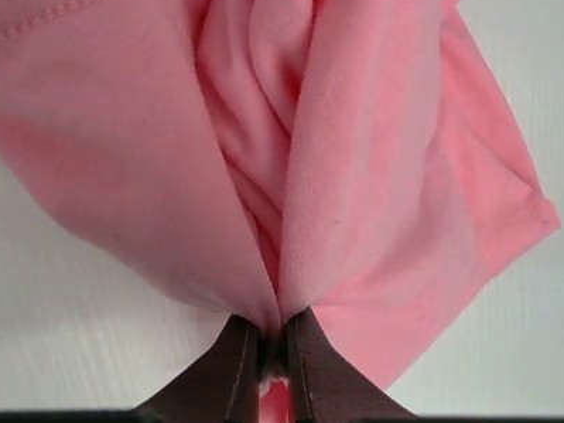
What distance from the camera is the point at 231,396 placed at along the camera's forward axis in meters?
0.081

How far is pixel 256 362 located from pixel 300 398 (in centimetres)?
2.6

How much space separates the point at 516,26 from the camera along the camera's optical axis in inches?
9.78

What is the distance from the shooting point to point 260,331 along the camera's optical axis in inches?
4.87

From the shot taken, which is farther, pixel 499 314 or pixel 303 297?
pixel 499 314

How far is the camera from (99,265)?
0.227 metres

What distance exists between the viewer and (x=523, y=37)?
251 mm

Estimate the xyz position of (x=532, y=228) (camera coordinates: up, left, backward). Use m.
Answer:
(-0.008, -0.120, -0.265)

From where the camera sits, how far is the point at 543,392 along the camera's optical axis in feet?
1.002

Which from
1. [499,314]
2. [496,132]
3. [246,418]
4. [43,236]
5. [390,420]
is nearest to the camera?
[390,420]

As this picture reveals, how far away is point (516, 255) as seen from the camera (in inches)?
10.53

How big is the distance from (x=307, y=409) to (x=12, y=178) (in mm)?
177

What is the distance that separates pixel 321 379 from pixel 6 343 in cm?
18.4

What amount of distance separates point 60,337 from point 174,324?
4.8 cm

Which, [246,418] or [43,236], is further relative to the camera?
[43,236]

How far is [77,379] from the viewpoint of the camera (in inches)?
9.30

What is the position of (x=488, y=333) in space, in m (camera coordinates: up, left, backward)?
(-0.063, -0.108, -0.285)
